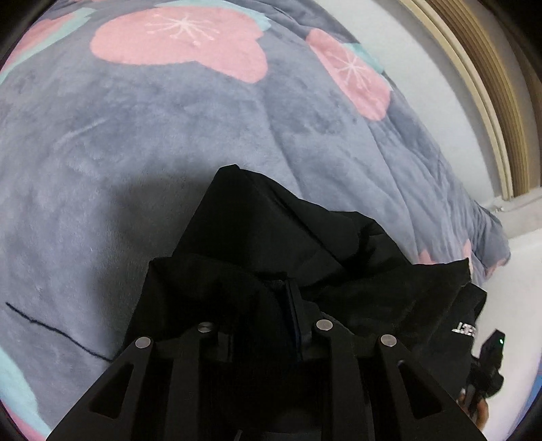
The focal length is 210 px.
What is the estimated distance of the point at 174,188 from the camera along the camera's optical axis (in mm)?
126

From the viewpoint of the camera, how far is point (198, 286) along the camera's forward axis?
4.11 inches

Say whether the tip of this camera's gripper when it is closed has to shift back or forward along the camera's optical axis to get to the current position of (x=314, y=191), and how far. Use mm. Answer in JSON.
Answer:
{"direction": "forward", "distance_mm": 64}

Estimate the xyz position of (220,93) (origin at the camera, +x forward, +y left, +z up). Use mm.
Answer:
(158, 43, 126)

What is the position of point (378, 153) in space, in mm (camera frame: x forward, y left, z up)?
(290, -182, 127)

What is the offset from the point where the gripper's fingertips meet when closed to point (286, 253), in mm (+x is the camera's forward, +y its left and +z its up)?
(5, -12, 20)

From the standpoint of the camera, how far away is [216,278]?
10.6cm

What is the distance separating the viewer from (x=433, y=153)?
391 mm

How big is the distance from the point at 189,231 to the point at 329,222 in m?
0.101

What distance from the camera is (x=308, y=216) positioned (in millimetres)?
147

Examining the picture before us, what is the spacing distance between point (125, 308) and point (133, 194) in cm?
7.1

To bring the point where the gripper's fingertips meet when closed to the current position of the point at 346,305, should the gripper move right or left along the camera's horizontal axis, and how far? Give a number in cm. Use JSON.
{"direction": "right", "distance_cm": 6.0}

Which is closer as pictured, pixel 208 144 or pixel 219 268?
pixel 219 268

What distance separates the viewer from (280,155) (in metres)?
0.177

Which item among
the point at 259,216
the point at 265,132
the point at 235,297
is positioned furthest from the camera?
the point at 265,132

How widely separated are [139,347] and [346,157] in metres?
0.262

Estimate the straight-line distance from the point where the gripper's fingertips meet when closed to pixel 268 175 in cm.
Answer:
8.8

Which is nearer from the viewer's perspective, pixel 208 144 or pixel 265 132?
pixel 208 144

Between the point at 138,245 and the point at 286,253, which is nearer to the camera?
the point at 138,245

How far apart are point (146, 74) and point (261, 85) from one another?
12.0 cm

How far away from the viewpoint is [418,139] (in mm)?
366

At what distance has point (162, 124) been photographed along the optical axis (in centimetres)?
12.6

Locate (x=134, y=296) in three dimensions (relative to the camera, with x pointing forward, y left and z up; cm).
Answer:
(10.3, 7.9, -3.9)

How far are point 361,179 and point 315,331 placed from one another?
213mm

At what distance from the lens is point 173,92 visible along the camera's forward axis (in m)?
0.134

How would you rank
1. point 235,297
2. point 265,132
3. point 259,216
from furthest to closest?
1. point 265,132
2. point 259,216
3. point 235,297
